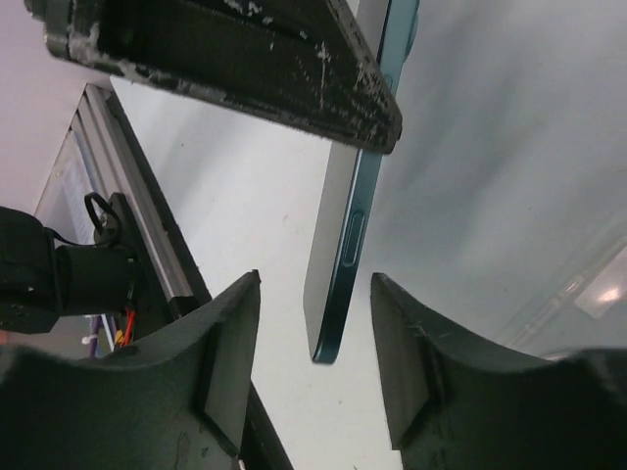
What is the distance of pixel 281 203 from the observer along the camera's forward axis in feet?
0.86

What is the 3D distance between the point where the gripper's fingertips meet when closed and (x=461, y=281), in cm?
7.6

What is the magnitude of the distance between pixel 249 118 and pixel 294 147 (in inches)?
2.27

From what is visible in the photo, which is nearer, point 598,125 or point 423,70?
point 598,125

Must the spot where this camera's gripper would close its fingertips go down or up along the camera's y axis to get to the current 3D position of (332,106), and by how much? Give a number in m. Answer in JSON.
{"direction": "up", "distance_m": 0.053}

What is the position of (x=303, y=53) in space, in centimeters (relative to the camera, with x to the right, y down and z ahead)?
(-0.4, -4.9, 10.1)

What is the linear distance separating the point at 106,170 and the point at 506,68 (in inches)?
17.03

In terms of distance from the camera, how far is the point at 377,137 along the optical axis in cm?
11.2

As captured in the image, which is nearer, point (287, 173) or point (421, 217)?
point (421, 217)

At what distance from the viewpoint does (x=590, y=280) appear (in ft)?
0.49

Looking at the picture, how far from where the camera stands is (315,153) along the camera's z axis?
246 millimetres

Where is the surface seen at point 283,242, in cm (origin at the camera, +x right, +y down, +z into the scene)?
(-2.3, 0.3, 25.6)

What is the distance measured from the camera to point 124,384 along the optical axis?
1.82 inches

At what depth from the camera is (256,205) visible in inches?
10.93

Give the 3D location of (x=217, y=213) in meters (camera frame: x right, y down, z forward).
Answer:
(-0.080, -0.019, 0.306)

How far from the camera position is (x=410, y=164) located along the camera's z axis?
203mm

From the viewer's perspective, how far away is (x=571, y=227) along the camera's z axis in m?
0.15

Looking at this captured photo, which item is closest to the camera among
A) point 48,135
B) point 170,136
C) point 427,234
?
point 427,234

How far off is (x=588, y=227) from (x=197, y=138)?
29.5cm

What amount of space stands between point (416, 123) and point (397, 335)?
13.9 centimetres

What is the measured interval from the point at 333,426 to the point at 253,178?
0.17 meters

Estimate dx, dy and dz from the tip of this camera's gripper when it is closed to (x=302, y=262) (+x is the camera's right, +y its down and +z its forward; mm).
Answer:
(-9, -1, 95)

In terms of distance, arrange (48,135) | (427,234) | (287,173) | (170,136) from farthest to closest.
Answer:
(48,135) → (170,136) → (287,173) → (427,234)

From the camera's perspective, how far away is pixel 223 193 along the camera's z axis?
0.30 meters

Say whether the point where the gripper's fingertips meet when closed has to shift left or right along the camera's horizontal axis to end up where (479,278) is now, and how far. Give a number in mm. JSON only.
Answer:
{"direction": "right", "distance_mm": 75}

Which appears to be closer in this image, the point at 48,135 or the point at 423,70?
the point at 423,70

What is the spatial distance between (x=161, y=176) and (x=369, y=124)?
312 mm
